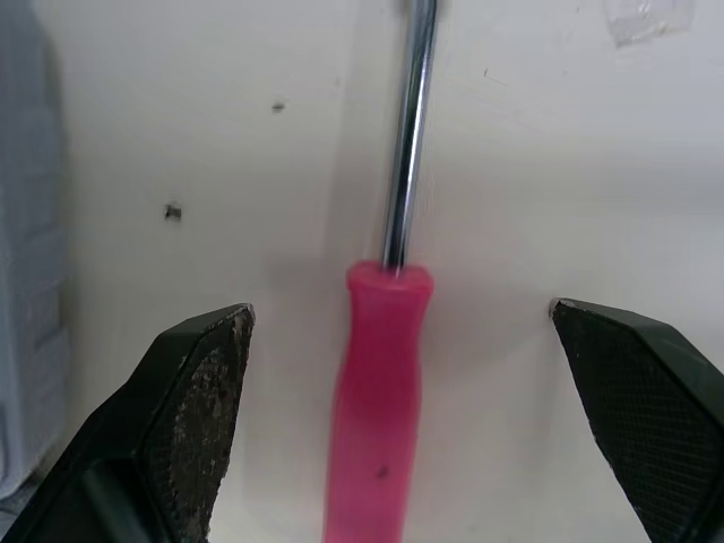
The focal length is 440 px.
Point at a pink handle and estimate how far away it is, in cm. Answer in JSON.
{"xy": [378, 385], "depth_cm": 9.7}
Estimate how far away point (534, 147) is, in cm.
9.0
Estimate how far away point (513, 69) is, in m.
0.086
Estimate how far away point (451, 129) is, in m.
0.090
